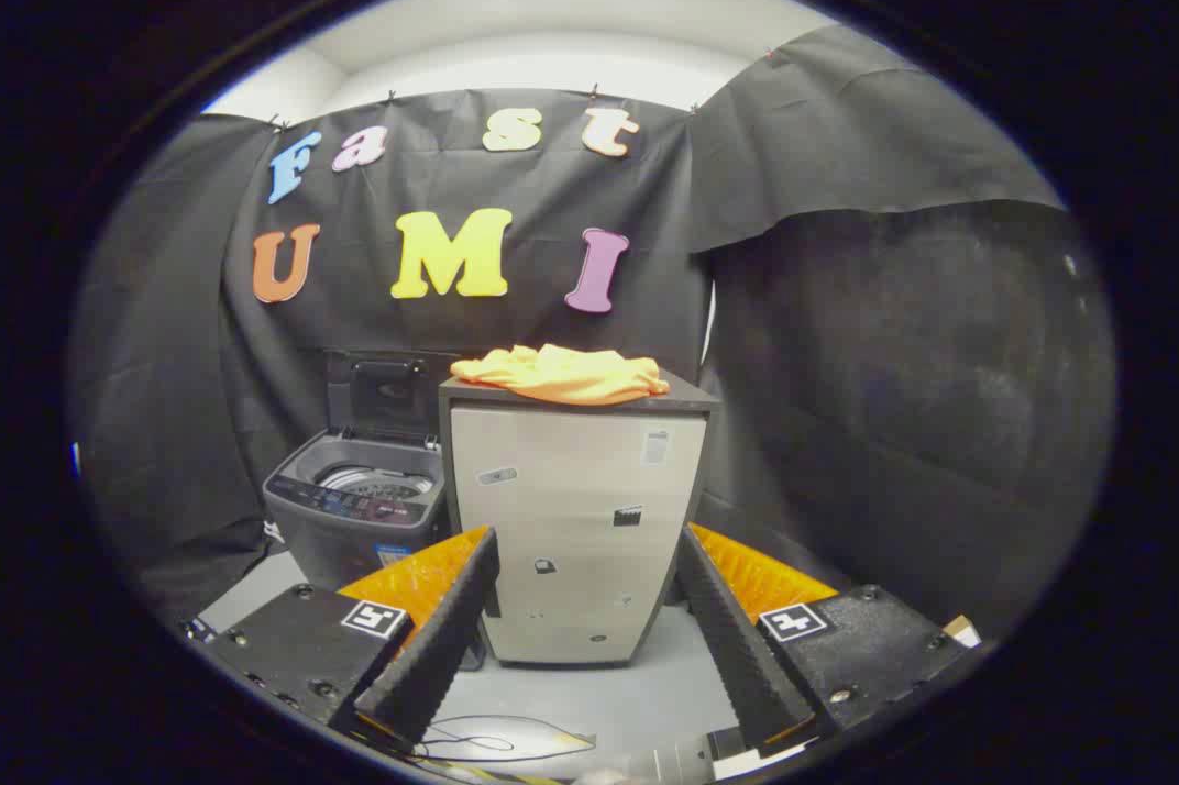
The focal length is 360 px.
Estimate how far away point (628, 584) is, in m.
0.540
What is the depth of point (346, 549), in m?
0.401
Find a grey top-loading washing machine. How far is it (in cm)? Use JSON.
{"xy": [351, 510], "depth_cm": 42.5}
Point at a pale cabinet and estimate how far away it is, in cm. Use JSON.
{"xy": [576, 521], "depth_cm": 48.5}
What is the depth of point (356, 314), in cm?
89.8
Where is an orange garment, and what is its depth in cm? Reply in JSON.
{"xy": [562, 373], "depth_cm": 44.8}
